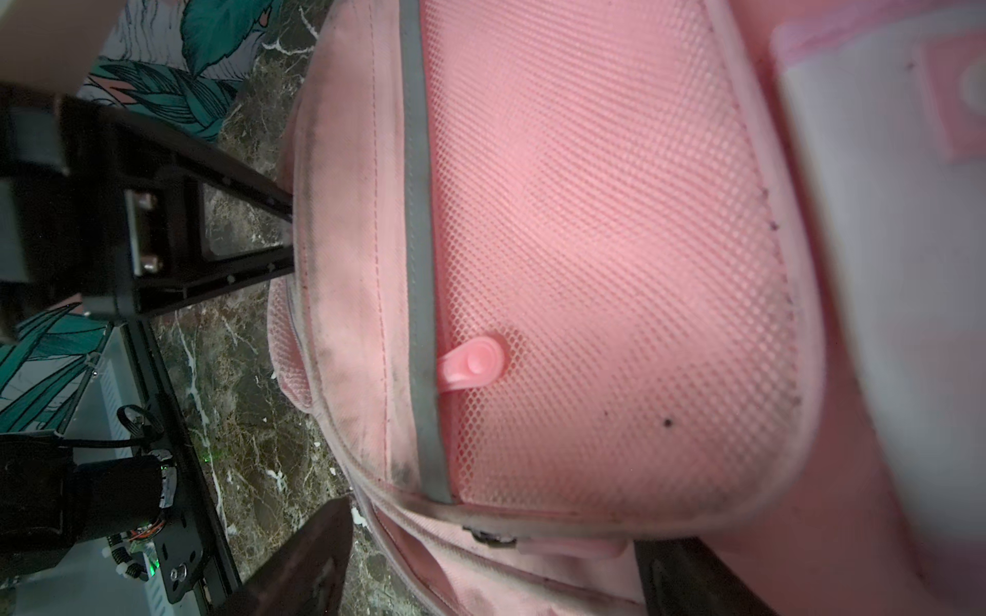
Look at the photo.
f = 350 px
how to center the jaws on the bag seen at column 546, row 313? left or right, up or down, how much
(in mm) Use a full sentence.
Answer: For a straight-on approach to the bag seen at column 546, row 313, shift the end effector 16 mm to the right and 49 mm up.
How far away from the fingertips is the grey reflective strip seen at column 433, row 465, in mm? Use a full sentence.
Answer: The separation between the fingertips and the grey reflective strip seen at column 433, row 465 measures 19 mm.
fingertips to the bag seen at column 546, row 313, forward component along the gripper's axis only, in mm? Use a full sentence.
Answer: In the gripper's forward direction, the gap from the tips to the bag seen at column 546, row 313 measures 18 mm.
